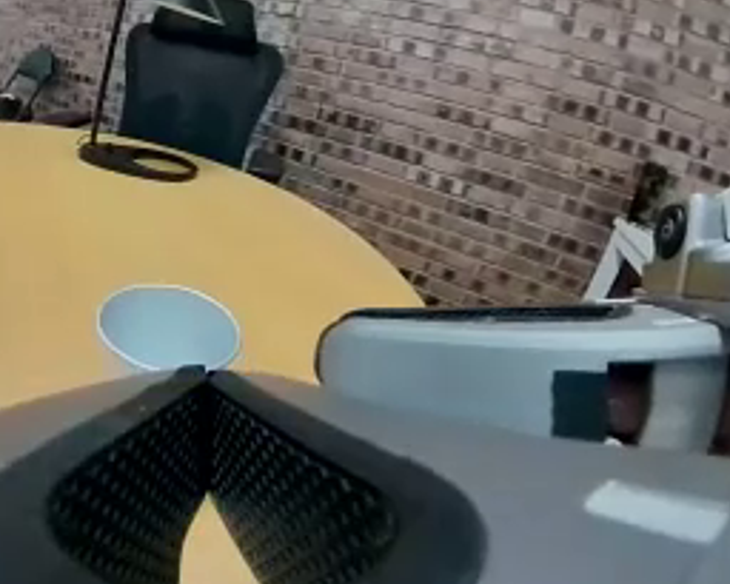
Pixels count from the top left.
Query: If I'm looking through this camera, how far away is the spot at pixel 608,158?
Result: It's 142.5 centimeters away.
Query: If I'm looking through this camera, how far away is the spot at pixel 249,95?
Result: It's 119.5 centimeters away.
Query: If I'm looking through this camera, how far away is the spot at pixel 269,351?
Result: It's 36.9 centimeters away.
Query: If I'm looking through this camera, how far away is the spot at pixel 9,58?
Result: It's 179.1 centimeters away.
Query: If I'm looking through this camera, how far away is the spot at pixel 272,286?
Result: It's 46.1 centimeters away.
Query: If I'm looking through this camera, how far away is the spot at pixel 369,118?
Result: It's 152.0 centimeters away.
